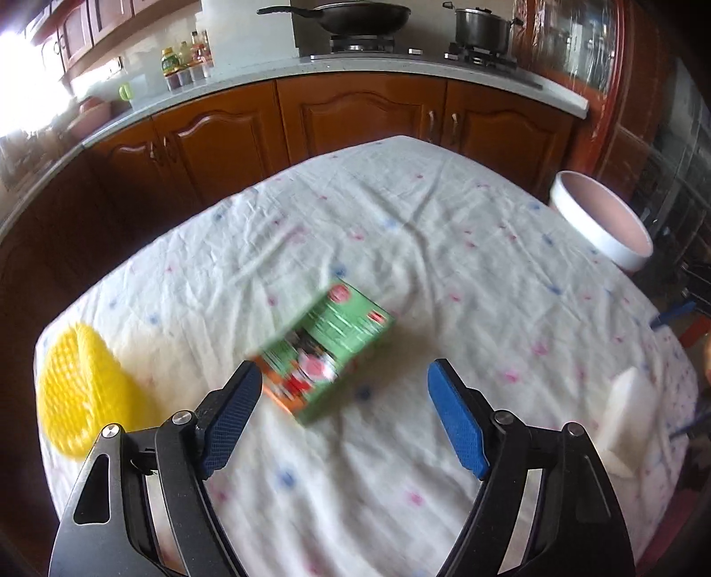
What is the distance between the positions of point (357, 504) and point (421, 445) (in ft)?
0.173

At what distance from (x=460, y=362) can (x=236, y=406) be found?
14.5 centimetres

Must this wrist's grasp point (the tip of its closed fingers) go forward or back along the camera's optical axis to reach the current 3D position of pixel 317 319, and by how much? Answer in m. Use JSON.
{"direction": "forward", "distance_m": 0.036}

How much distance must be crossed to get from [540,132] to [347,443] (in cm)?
93.1

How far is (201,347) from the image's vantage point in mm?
189

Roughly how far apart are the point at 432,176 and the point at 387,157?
0.230 feet

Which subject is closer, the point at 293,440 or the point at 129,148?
the point at 293,440

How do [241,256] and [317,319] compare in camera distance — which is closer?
[317,319]

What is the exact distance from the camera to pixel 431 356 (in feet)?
0.579

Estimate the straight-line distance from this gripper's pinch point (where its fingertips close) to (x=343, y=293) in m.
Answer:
0.056

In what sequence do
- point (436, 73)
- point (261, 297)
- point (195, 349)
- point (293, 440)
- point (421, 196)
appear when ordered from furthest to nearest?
point (436, 73) > point (421, 196) > point (261, 297) > point (195, 349) > point (293, 440)

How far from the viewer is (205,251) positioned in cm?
25.1

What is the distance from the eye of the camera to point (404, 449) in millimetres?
141

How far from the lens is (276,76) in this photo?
54.3cm

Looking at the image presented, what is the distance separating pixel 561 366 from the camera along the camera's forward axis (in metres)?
0.158

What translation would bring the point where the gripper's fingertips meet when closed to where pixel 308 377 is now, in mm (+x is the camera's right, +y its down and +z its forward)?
(-18, 12, 15)

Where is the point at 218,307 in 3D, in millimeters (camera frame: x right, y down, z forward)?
(-102, 13, 210)

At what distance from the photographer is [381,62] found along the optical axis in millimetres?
498

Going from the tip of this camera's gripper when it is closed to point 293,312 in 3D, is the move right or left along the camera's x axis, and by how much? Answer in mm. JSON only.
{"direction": "left", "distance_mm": 36}

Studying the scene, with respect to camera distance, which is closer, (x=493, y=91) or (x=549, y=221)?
(x=549, y=221)

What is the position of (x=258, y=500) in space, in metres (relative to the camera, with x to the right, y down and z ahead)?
(-0.050, 0.126, 0.124)

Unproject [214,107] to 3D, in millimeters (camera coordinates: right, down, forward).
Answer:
(-377, -544, 611)

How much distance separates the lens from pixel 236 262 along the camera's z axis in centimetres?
23.9

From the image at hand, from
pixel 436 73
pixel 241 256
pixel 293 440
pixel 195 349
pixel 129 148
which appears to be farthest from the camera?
pixel 129 148

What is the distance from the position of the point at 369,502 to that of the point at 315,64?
802 mm

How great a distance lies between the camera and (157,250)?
0.858 ft

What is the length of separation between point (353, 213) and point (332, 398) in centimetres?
18.1
